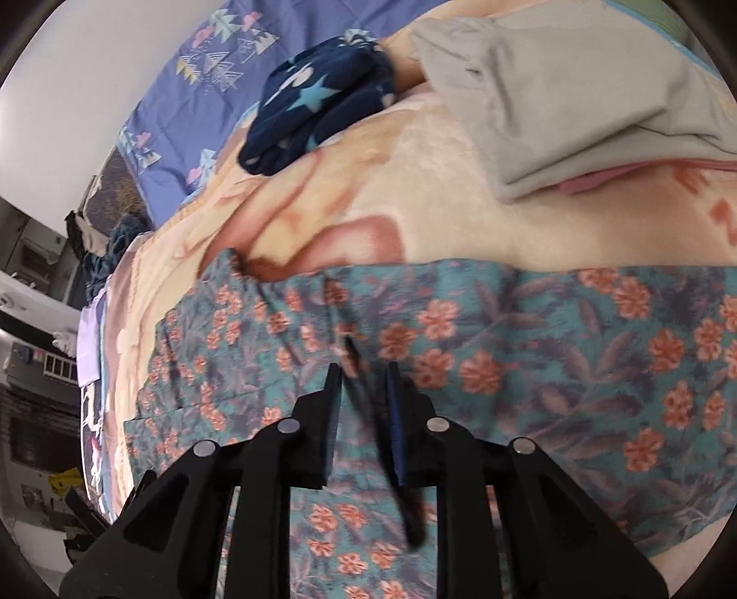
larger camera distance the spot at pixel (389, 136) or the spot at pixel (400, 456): the spot at pixel (389, 136)
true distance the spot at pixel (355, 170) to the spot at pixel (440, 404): 176 mm
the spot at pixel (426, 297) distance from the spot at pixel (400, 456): 77 mm
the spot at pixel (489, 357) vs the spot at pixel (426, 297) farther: the spot at pixel (426, 297)
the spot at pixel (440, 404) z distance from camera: 113 mm
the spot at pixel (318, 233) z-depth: 200 mm
